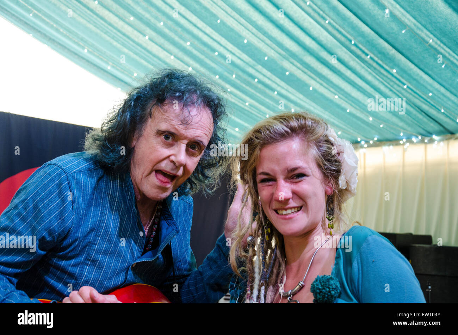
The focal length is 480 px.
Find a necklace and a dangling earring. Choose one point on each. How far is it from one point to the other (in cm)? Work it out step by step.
Necklace: at (301, 281), depth ≈ 94.9 cm
Dangling earring: at (329, 213), depth ≈ 100.5 cm
Difference in the image plane ≈ 14.7 cm
Depth difference = 100.5 − 94.9 = 5.6 cm
Straight-line distance = √(difference in the image plane² + depth difference²) = √(14.7² + 5.6²) = 15.7 cm
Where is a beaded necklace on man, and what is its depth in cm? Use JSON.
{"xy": [153, 233], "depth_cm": 107.4}
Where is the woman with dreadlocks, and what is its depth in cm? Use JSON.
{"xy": [308, 222], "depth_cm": 95.5}
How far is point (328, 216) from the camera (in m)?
1.000
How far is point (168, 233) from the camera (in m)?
1.073
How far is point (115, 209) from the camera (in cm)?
101.6
